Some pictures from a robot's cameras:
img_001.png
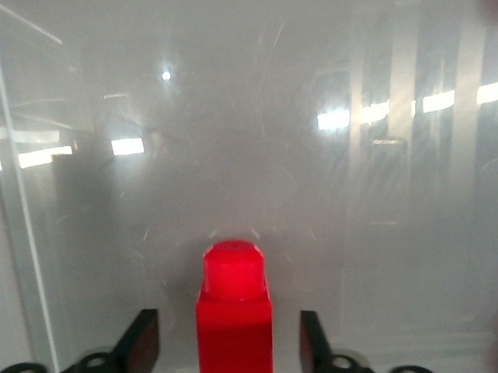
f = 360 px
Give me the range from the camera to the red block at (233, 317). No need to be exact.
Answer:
6 inches
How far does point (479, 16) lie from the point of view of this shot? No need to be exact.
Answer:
6 inches
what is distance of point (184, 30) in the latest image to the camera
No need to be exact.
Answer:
6 inches
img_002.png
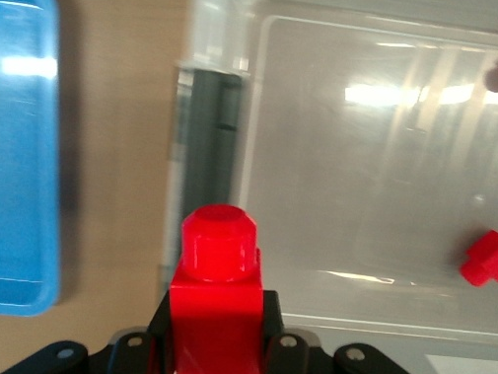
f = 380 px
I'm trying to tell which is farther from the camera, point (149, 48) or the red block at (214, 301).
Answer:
point (149, 48)
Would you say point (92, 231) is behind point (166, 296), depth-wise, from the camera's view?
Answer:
yes
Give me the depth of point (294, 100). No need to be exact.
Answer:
15 inches
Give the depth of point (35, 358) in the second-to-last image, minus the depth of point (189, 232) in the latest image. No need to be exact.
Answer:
2 inches
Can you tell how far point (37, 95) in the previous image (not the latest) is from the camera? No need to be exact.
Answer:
7 inches
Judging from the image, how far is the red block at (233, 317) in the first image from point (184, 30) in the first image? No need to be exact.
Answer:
5 inches
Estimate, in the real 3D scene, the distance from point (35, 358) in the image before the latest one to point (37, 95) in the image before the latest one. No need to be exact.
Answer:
5 inches
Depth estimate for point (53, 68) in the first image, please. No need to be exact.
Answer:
6 inches
